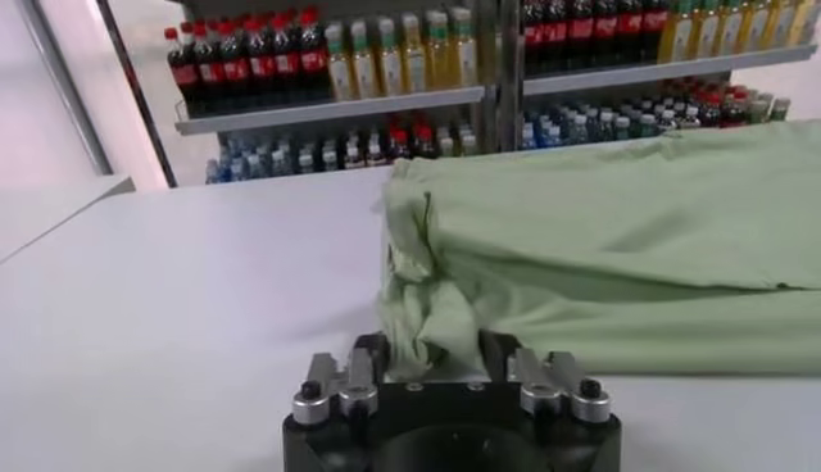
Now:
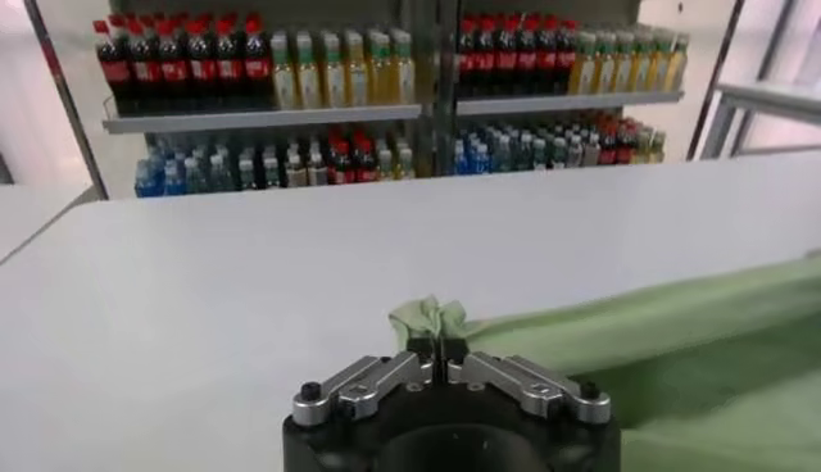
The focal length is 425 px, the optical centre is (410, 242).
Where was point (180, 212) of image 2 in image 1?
[190, 202]
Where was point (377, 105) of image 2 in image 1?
[437, 90]
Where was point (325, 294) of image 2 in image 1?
[309, 294]
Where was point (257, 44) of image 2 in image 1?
[312, 36]
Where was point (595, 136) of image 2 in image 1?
[694, 109]
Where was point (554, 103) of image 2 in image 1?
[641, 73]
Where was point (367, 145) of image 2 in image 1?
[428, 134]
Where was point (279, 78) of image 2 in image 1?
[334, 69]
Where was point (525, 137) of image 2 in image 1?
[605, 116]
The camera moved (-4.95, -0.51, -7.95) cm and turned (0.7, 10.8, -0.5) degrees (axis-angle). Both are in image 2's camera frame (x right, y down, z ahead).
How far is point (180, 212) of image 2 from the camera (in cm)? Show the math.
Match in image 1: (190, 202)
Lens distortion: small
Corrected for the turn = (190, 202) rotated by (-0.7, -10.8, 0.5) degrees = (77, 200)
Shift in x = 77 - 180 = -103 px
Pixels from centre = 77 - 410 = -333 px
Depth = (focal length * move right - pixels from centre * move ahead) / shift = (425 * (-4.95) - (-333) * (-7.95)) / (-103) = (-2103.75 - 2647.35) / (-103) = -4751.1 / (-103) = 46.1 cm
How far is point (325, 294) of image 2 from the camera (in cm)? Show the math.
Match in image 1: (309, 294)
Lens distortion: small
Corrected for the turn = (309, 294) rotated by (-0.7, -10.8, 0.5) degrees = (219, 302)
Shift in x = 219 - 325 = -106 px
Pixels from centre = 219 - 410 = -191 px
Depth = (focal length * move right - pixels from centre * move ahead) / shift = (425 * (-4.95) - (-191) * (-7.95)) / (-106) = (-2103.75 - 1518.45) / (-106) = -3622.2 / (-106) = 34.2 cm
